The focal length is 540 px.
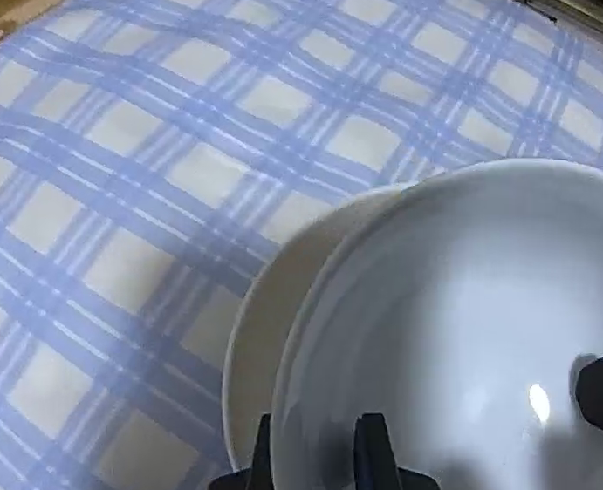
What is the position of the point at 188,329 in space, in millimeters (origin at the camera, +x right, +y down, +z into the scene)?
(-43, 32, 201)

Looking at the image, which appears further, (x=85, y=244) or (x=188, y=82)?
(x=188, y=82)

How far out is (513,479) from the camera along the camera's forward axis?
131mm

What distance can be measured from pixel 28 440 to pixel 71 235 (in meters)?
0.088

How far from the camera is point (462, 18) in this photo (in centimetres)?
32.3

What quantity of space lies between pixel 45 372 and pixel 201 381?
63 millimetres

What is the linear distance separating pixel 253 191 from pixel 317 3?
0.152m

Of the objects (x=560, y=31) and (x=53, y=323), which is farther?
(x=560, y=31)

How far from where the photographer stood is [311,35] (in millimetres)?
296

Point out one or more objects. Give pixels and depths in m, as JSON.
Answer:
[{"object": "blue checked tablecloth", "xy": [26, 267], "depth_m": 0.209}]

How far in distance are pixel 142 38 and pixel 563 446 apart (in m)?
0.285

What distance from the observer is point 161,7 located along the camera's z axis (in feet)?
0.996

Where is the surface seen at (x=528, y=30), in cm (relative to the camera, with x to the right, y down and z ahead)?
(15.5, -15.3, 33.0)

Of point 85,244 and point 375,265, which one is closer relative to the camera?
point 375,265

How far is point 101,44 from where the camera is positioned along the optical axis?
0.282 m

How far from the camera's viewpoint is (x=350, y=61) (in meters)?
0.288

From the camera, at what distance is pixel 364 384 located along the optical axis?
0.408 ft

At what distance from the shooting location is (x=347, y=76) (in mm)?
282
